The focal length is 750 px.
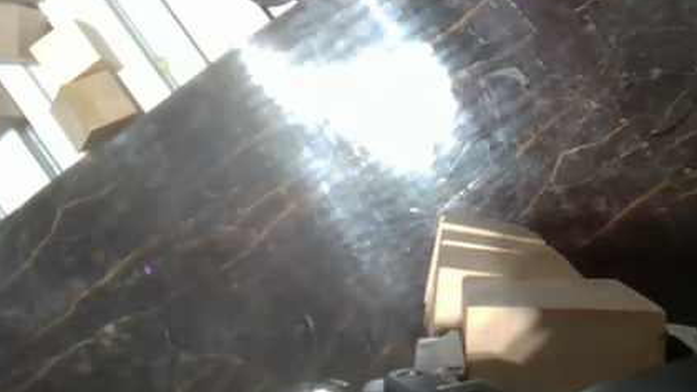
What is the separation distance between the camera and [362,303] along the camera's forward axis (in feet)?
1.461

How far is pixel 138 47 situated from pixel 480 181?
0.719 feet

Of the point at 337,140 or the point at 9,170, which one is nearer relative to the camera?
the point at 337,140

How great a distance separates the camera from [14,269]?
0.470 m

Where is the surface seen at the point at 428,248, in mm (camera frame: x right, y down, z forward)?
(47, 31, 440)

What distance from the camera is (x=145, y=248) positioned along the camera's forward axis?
0.460 metres

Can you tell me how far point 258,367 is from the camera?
45.4 centimetres

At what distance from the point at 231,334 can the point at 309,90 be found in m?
0.151

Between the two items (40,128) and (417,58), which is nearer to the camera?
(417,58)

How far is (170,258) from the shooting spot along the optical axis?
45.9cm

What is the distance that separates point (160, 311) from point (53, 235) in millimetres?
78

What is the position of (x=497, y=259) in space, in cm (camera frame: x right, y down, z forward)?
(4.9, 2.1, 24.4)

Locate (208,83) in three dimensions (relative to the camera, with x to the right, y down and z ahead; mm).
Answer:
(-82, -66, 453)

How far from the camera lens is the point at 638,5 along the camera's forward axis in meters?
0.421

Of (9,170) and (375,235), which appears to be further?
(9,170)

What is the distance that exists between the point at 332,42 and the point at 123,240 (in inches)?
6.70

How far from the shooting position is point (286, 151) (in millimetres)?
448

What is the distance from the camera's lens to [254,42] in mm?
449

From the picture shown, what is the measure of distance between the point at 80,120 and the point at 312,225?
0.462 feet

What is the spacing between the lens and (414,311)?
442 mm

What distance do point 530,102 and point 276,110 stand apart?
150mm
